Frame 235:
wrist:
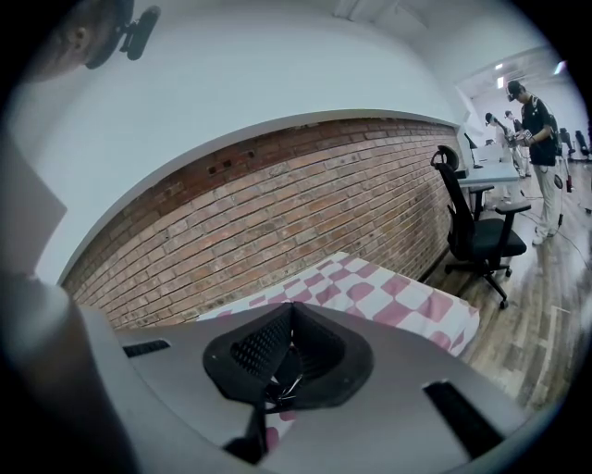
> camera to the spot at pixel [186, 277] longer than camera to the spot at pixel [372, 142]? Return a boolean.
false
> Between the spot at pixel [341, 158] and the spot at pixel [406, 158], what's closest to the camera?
the spot at pixel [341, 158]
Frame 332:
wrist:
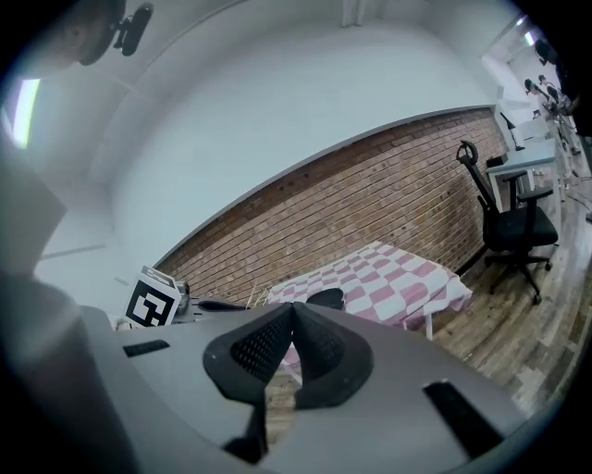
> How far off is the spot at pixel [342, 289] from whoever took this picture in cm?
57.0 cm
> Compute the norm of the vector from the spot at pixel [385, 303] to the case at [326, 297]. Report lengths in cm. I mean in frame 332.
23.3 cm
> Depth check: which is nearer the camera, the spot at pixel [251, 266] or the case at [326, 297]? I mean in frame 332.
the case at [326, 297]
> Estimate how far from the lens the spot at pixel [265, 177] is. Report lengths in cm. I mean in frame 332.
81.6 cm
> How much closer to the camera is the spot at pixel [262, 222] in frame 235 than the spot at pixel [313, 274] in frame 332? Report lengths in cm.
28.2 cm
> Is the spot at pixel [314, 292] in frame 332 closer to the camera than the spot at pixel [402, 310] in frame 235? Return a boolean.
false
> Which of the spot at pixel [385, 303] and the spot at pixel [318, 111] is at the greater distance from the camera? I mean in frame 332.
the spot at pixel [318, 111]
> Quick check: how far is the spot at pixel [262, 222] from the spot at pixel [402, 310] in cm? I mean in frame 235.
60.0 cm
